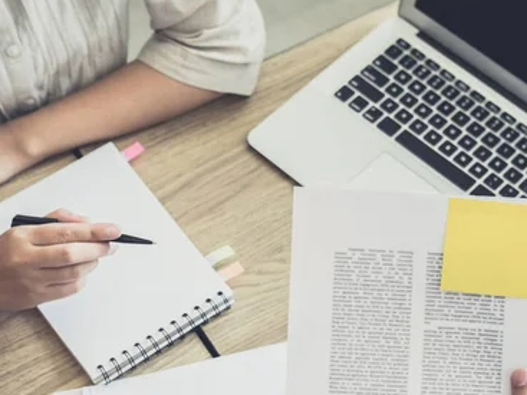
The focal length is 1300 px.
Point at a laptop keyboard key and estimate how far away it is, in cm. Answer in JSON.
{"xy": [435, 160], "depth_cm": 120.3}
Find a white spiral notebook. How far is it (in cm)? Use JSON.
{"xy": [124, 279], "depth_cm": 114.4}
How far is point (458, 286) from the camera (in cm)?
105.8
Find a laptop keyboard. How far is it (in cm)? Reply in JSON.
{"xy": [465, 134], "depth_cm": 121.2}
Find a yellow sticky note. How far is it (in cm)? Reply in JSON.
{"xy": [491, 247], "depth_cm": 105.3}
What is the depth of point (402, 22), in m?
1.270
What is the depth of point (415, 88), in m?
1.234
